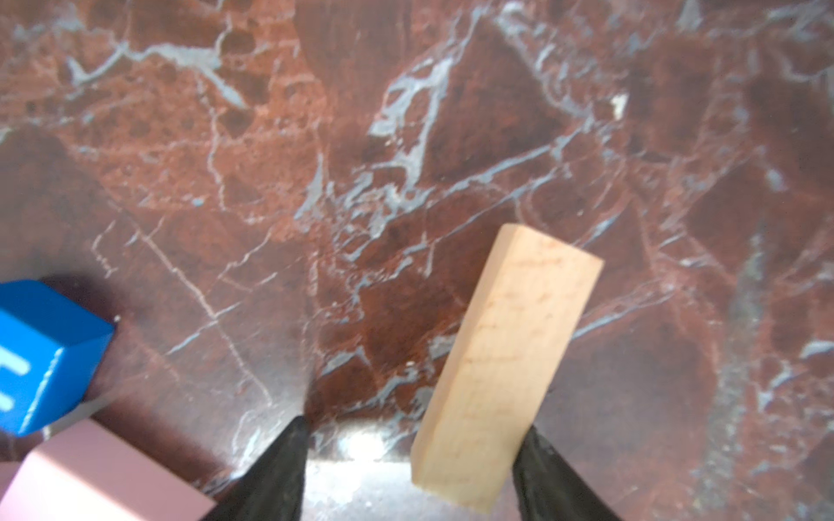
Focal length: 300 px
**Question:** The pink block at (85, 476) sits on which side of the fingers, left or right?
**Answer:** left

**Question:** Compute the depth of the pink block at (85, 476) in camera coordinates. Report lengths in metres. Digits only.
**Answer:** 0.085

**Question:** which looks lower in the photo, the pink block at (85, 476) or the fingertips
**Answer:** the pink block at (85, 476)

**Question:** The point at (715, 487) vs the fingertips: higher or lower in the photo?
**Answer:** lower

